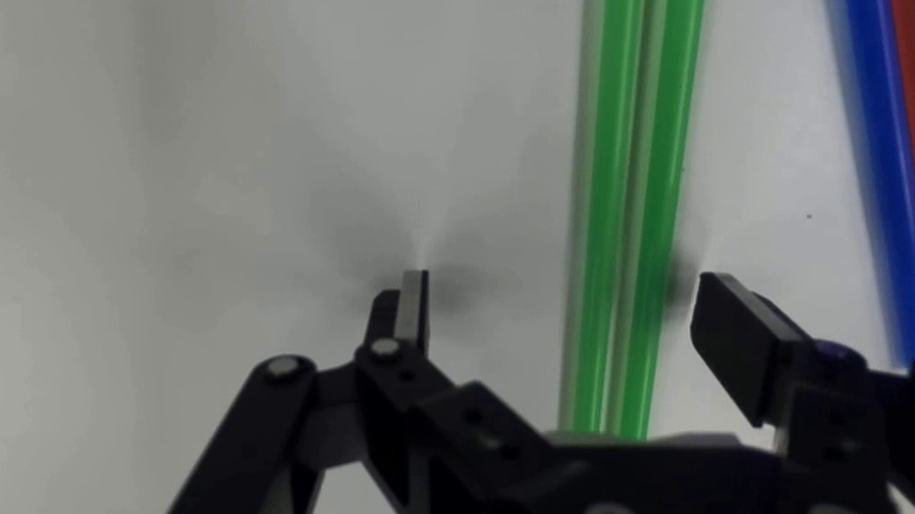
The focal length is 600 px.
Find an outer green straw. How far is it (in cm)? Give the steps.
Location: (657, 163)
Edges: (634, 170), (680, 176)
Apparent size = sqrt((680 - 634)^2 + (176 - 170)^2) = 46 px
Real size: about 1.2 cm
Depth = focal length * real size / apparent size = 600 * 1.2 / 46 = 15.7 cm
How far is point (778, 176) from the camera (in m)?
0.153
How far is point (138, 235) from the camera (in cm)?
15.5
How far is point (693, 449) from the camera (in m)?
0.089
